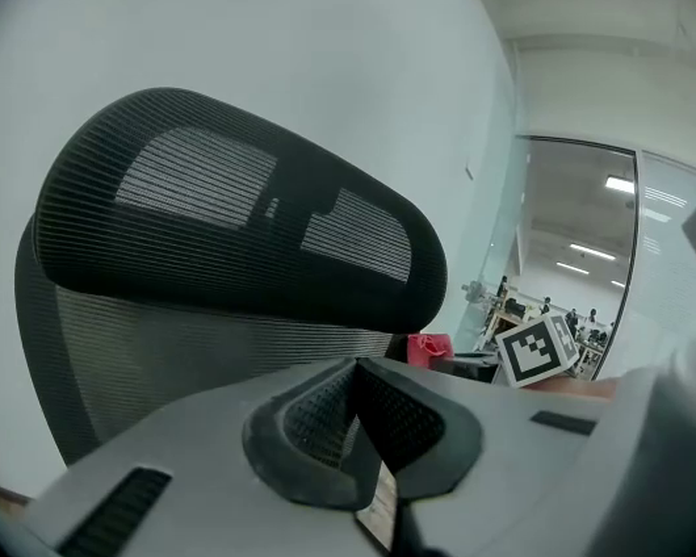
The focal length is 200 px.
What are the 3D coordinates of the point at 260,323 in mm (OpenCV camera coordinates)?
(-92, 49, 199)

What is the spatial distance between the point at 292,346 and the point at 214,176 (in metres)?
0.184

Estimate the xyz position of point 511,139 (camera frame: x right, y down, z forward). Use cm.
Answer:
(91.4, -75.8, 74.9)

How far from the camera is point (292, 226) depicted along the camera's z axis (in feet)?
0.533

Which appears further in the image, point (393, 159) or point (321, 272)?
point (393, 159)

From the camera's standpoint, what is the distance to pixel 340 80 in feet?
0.779

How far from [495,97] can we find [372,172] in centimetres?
98.0

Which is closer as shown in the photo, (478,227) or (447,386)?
(447,386)

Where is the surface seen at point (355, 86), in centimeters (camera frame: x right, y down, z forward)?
(1.0, -33.3, 25.4)

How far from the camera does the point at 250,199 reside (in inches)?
5.47

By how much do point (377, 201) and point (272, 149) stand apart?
115 millimetres

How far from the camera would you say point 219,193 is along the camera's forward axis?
4.96 inches

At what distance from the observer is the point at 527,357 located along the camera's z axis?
6.40 inches

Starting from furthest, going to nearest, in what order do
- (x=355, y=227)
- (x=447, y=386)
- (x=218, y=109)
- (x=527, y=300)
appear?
(x=527, y=300) → (x=355, y=227) → (x=218, y=109) → (x=447, y=386)

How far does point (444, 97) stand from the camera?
0.394 m

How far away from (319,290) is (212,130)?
6.46 inches

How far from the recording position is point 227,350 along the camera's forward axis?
0.592 ft

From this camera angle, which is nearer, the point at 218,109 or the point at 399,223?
the point at 218,109

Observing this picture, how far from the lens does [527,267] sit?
472.2 centimetres

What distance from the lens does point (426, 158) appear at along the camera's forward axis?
16.74 inches

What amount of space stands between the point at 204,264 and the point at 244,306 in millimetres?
55

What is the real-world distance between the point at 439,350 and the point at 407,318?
0.114 m

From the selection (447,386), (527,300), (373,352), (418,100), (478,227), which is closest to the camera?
(447,386)
